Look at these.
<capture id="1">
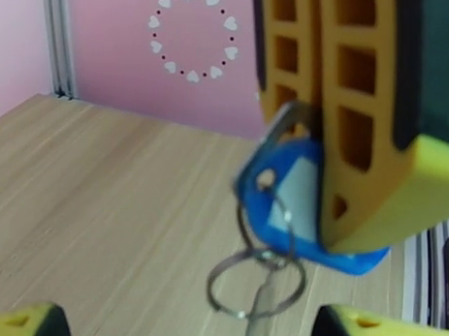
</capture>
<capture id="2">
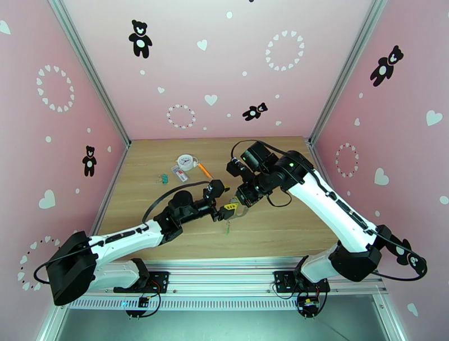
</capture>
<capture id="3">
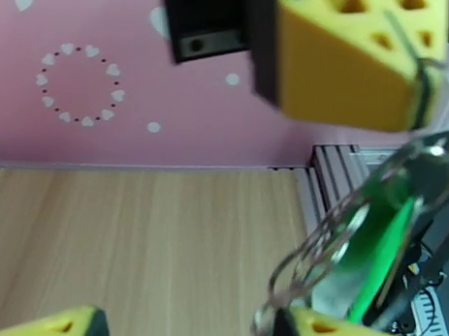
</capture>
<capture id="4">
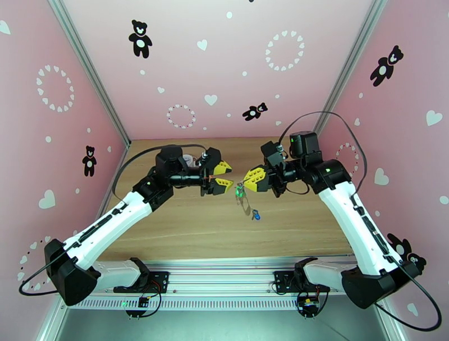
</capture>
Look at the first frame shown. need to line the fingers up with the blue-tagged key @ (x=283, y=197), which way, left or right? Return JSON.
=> {"result": "right"}
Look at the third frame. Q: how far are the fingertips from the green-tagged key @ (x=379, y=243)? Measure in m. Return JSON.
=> {"result_m": 0.049}
